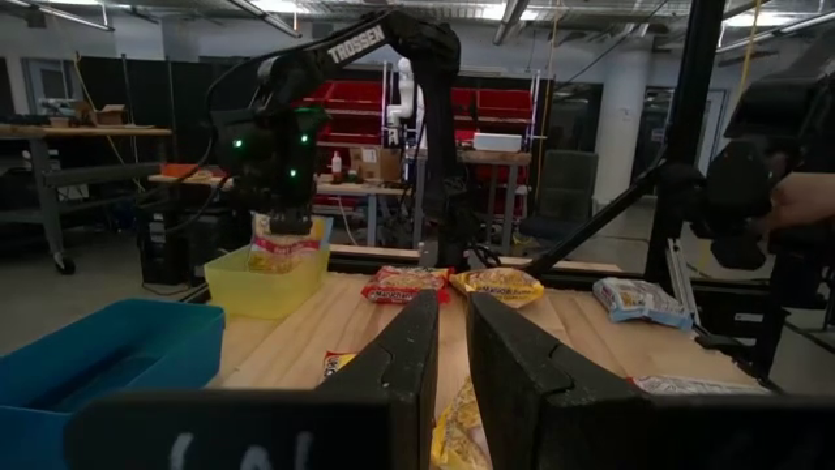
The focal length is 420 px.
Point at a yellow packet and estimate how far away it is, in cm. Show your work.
Pixel: (509, 282)
Endpoints: (461, 272), (540, 295)
Size in pixels = sqrt((540 - 461)^2 + (295 - 272)^2) = 82 px
Actual size: about 12.7 cm
Distance from the camera = focal length * actual size / size in pixels = 420 * 12.7 / 82 = 65.0 cm
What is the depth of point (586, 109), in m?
4.83
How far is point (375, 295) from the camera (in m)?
0.66
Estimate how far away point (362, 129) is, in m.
4.48
